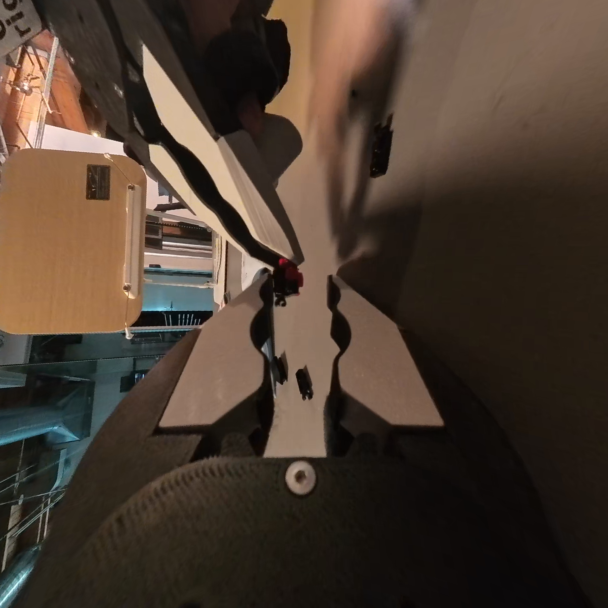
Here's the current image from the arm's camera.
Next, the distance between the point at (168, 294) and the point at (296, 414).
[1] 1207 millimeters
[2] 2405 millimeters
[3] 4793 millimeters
3
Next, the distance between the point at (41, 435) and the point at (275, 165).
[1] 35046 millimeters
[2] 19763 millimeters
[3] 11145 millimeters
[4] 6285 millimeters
4
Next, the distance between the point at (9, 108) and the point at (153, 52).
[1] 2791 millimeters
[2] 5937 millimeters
2
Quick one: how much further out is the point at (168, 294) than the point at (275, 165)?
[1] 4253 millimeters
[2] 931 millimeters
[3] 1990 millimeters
1
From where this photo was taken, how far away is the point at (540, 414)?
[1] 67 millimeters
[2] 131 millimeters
1
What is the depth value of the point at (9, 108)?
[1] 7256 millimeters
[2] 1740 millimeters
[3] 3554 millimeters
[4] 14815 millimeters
3
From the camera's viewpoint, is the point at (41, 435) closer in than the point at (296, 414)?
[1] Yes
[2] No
2
